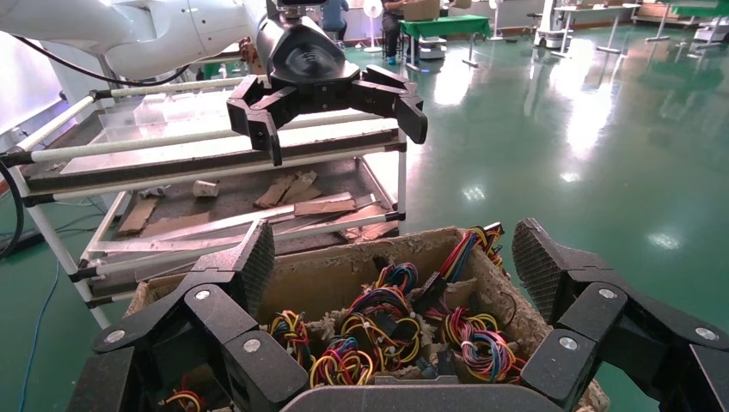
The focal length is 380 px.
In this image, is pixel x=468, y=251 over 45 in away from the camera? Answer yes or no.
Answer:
No
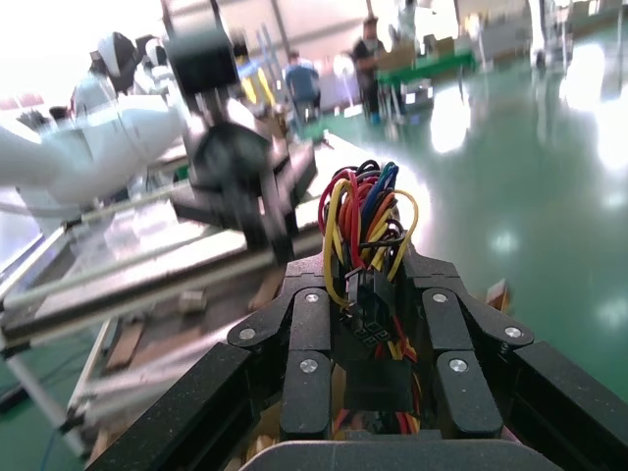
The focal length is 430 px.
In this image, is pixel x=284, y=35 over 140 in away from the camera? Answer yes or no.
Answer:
Yes
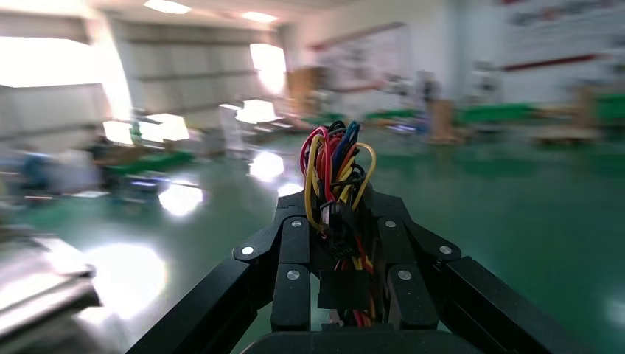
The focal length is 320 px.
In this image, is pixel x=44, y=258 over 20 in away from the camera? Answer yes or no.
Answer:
Yes
